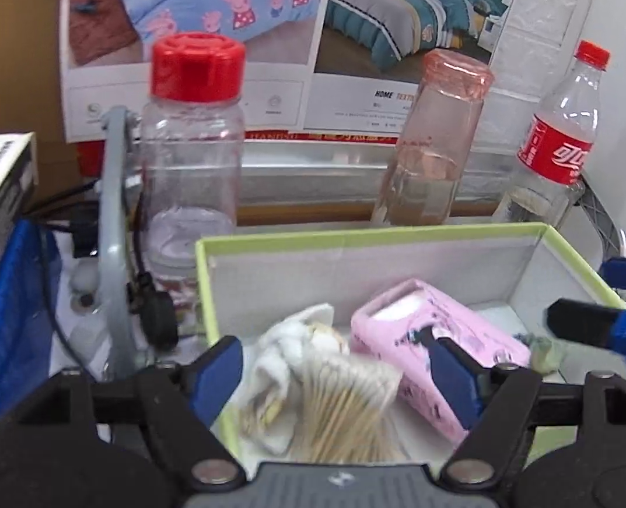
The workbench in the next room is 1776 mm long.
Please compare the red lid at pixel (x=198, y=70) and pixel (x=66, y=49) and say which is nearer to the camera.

The red lid at pixel (x=198, y=70).

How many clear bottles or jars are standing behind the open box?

Three of them

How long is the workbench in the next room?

The workbench in the next room is 1776 mm long.

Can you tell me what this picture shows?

A gripper is reaching over an open box holding a bundle of cotton swabs, a crumpled cloth and a patterned case, with clear containers and printed pictures of bedding behind it.

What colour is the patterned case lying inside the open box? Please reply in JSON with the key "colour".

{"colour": "pink"}

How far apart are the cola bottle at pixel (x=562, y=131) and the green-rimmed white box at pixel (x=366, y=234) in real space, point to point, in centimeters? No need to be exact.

~20 cm.

